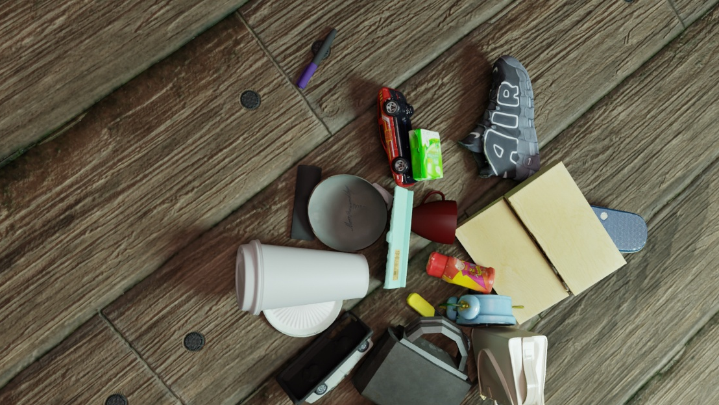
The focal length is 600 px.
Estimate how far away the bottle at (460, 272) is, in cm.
117.7
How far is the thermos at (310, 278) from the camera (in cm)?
106.4
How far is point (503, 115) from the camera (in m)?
1.139
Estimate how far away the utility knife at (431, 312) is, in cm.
120.2
